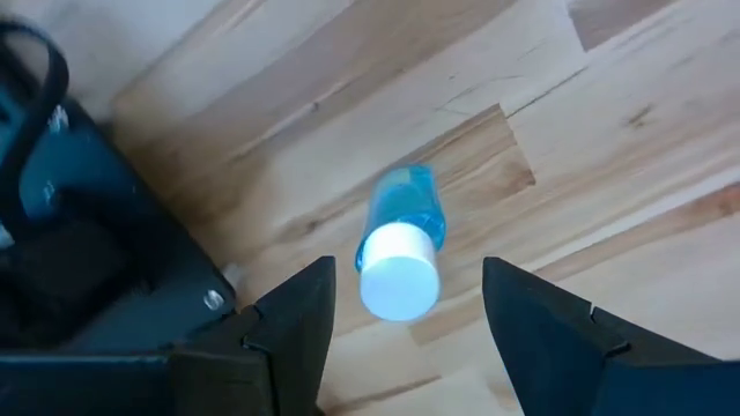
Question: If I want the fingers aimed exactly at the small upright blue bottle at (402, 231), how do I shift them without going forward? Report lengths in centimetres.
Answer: The alignment correction needed for the small upright blue bottle at (402, 231) in the gripper's frame is 0.1 centimeters to the left and 1.3 centimeters up.

